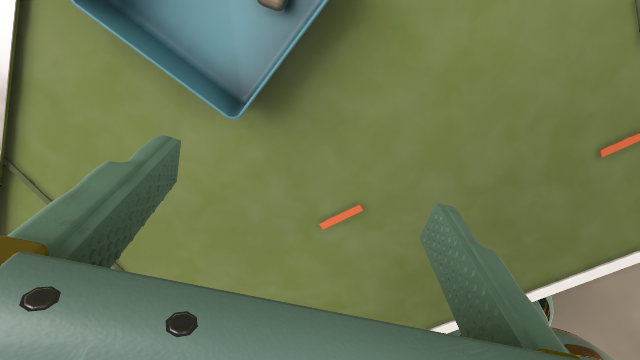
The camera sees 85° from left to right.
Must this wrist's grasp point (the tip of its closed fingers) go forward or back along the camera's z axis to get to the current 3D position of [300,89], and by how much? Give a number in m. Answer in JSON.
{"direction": "forward", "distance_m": 0.207}

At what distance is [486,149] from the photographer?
391 millimetres

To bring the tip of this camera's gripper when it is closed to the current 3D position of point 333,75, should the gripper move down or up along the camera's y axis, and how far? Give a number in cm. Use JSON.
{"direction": "up", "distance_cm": 11.1}

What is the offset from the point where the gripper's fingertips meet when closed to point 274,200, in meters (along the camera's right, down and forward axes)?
(-0.049, 0.019, 0.265)

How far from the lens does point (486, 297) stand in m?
0.11

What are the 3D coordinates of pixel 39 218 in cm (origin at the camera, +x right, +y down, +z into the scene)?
(-6.6, 0.9, 8.3)

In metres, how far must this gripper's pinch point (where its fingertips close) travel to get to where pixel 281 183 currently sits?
0.26

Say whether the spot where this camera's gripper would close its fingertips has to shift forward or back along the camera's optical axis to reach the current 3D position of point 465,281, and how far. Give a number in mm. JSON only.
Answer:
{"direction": "back", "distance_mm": 33}

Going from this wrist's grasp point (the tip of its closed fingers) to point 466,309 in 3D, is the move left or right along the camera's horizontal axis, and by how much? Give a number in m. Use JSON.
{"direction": "right", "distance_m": 0.053}

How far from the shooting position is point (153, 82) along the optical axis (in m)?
0.35

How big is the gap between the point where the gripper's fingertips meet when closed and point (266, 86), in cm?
23.4

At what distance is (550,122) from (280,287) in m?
0.38

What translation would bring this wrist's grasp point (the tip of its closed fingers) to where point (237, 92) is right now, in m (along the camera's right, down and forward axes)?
(-0.079, -0.094, 0.204)

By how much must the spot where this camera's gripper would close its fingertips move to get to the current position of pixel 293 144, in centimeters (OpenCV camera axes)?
(-2.5, -4.4, 23.3)

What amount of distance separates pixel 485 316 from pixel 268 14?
30.9 centimetres

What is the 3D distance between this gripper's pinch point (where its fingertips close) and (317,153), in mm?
241

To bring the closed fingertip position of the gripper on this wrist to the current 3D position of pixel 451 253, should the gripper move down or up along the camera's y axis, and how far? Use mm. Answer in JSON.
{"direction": "down", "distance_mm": 23}

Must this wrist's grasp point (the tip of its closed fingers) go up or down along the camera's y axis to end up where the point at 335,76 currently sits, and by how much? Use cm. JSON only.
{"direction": "up", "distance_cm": 11.0}

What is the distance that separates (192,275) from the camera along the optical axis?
467 millimetres

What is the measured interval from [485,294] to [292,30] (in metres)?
0.29
